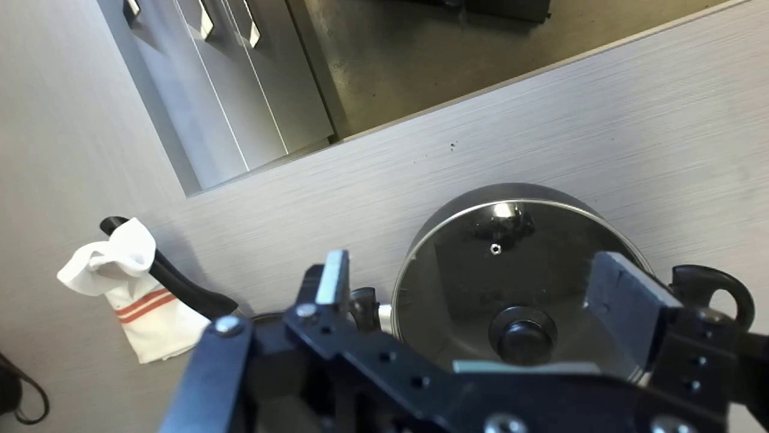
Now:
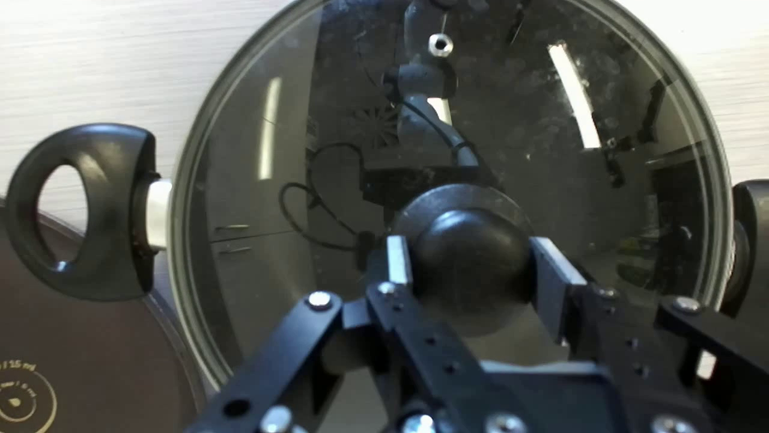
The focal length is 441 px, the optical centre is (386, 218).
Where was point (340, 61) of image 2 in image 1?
[458, 247]
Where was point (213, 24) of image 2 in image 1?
[379, 199]
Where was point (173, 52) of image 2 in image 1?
[362, 216]
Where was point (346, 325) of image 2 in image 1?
on the gripper
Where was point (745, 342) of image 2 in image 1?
on the gripper
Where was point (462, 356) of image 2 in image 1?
on the gripper
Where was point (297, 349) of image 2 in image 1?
on the gripper
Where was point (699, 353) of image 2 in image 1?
on the gripper
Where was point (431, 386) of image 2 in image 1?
on the gripper
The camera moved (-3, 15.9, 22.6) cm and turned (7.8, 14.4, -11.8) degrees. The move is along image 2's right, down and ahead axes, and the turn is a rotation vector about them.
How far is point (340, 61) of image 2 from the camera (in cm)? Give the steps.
Same point in image 1: (458, 247)
Lens distortion: small
Without the rotation = (458, 247) rotated by (-7.8, -14.4, 11.8) degrees = (334, 311)
Shift in y = 311 − 61 = 250 px
Pixels from centre = 311 − 218 = 93 px
Depth = (focal length × move down − pixels from centre × move ahead) / shift = (441 × 15.9 − 93 × 22.6) / 250 = (7011.9 − 2101.8) / 250 = 4910.1 / 250 = 19.6 cm
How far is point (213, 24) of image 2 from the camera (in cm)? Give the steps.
Same point in image 1: (379, 199)
Lens distortion: small
Without the rotation = (379, 199) rotated by (-7.8, -14.4, 11.8) degrees = (264, 247)
Shift in y = 247 − 24 = 223 px
Pixels from centre = 247 − 218 = 29 px
Depth = (focal length × move down − pixels from centre × move ahead) / shift = (441 × 15.9 − 29 × 22.6) / 223 = (7011.9 − 655.4) / 223 = 6356.5 / 223 = 28.5 cm
